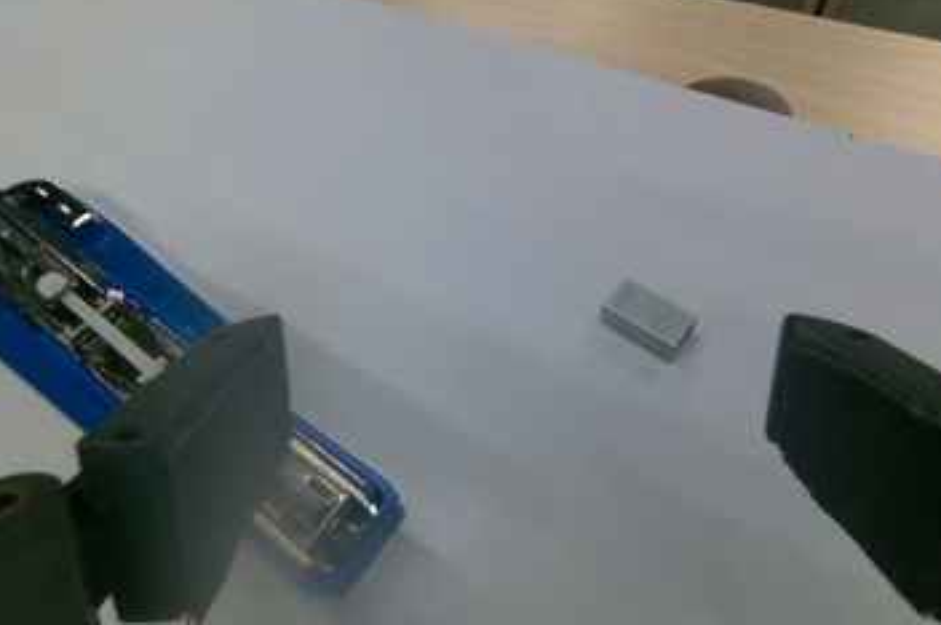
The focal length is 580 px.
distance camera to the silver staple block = 168 millimetres
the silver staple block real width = 15 millimetres
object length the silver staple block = 23 millimetres
